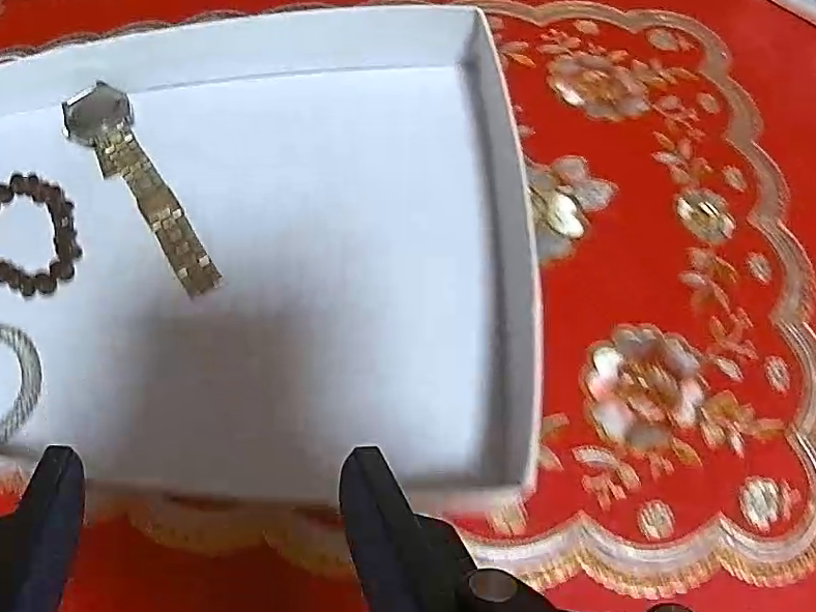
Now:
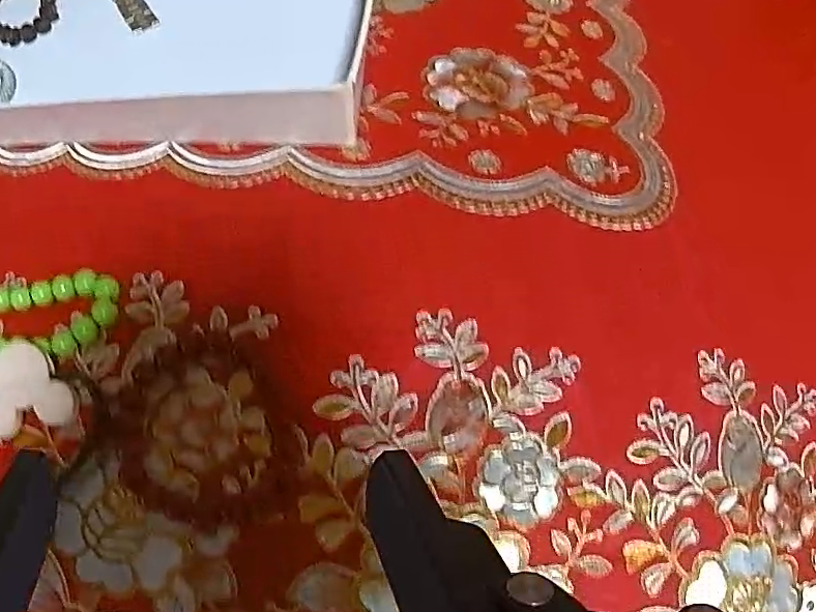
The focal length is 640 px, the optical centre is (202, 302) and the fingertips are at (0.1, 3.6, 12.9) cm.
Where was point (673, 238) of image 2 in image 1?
out of view
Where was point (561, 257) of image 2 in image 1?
out of view
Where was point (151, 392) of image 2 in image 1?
out of view
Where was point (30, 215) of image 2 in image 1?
[94, 589]
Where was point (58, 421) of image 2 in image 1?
out of view
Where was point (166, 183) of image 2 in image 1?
[267, 566]
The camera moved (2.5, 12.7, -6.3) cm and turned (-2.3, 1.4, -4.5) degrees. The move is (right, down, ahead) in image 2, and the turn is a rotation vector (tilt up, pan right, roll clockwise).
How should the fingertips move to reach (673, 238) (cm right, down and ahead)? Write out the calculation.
Match in image 1: out of view, so can't triangulate
Depth by eye ~ 19.0 cm
Right of the camera ~ 17.5 cm
Down from the camera ~ -2.4 cm
From the fingertips = (right, down, depth) - fingertips = (17.5, -2.4, 19.0) - (0.1, 3.6, 12.9) = (17.4, -6.0, 6.1) cm
Between the fingers? no
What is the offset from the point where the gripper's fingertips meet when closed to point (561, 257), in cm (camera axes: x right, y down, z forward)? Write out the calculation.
Match in image 1: out of view, so can't triangulate
Depth by eye ~ 19.9 cm
Right of the camera ~ 12.6 cm
Down from the camera ~ -1.6 cm
From the fingertips = (right, down, depth) - fingertips = (12.6, -1.6, 19.9) - (0.1, 3.6, 12.9) = (12.5, -5.2, 7.0) cm
Between the fingers? no
